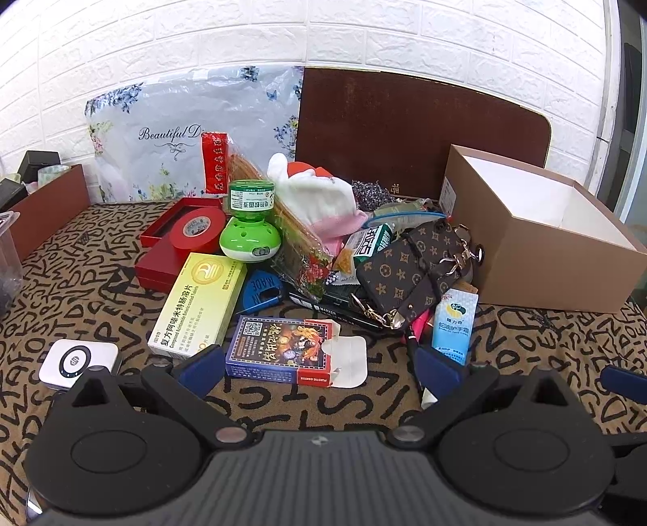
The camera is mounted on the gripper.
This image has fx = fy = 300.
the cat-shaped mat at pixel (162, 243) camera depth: not visible
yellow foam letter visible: no
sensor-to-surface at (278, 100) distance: 455 millimeters
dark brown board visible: yes
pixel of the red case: (162, 259)
